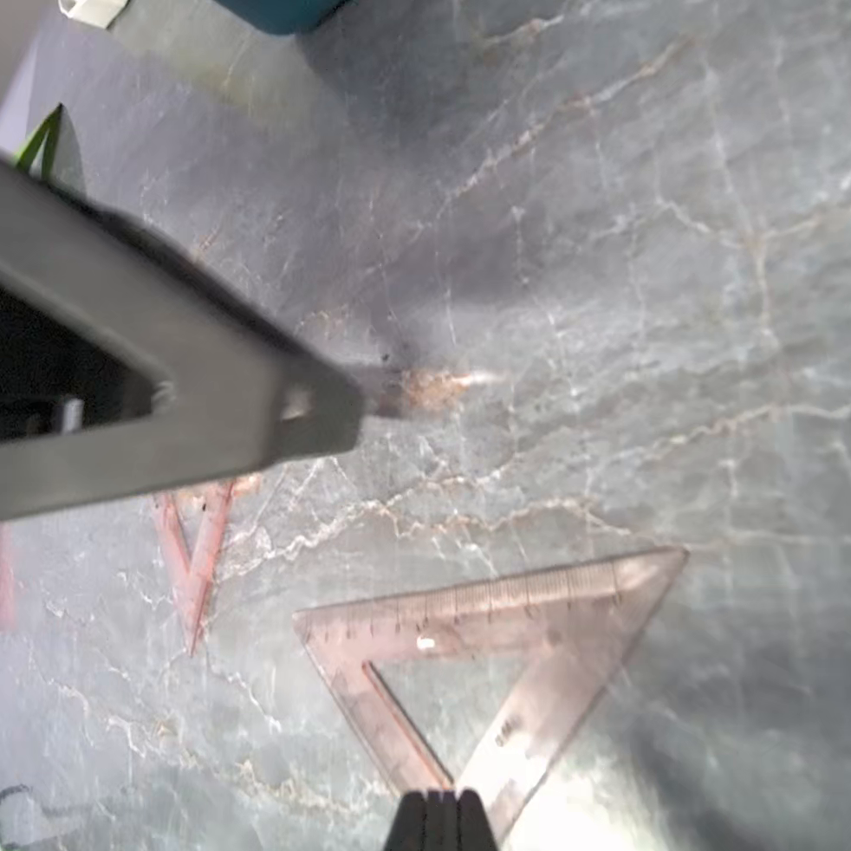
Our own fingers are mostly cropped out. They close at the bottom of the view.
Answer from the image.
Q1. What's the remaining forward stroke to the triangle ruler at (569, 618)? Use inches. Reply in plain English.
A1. Roughly 1.4 inches ahead of the tips.

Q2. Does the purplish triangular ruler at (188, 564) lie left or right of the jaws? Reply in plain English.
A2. Easy: left.

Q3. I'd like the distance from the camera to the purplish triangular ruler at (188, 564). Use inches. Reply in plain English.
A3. Around 9.2 inches.

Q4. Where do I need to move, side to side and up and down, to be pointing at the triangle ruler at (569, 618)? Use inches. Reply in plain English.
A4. Move the gripper 1.1 inches right and 0.6 inches up.

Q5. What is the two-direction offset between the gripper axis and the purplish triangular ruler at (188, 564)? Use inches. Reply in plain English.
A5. The in-plane displacement from the gripper axis to the purplish triangular ruler at (188, 564) amounts to 3.9 inches left and 1.5 inches down.

